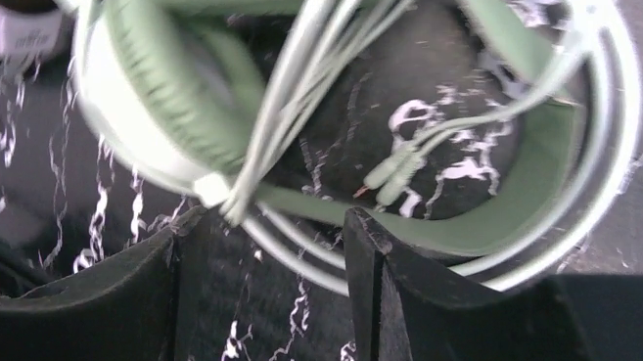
[request] After rotating this photo by 180 degrees, is the mint-green headset at column 203, row 139 to the right or left of the black-and-white headset at column 4, row 24?
(a) left
(b) right
[reply] a
[request] Towing the black-and-white headset at column 4, row 24 and the mint-green headset at column 203, row 139 away from the lens together, is the black-and-white headset at column 4, row 24 the trailing one?
(a) no
(b) yes
[reply] a
[request] Which side of the frame, right or left, would you cut away to lose the black-and-white headset at column 4, row 24 while keeping the mint-green headset at column 203, row 139?
(a) right
(b) left
[reply] b
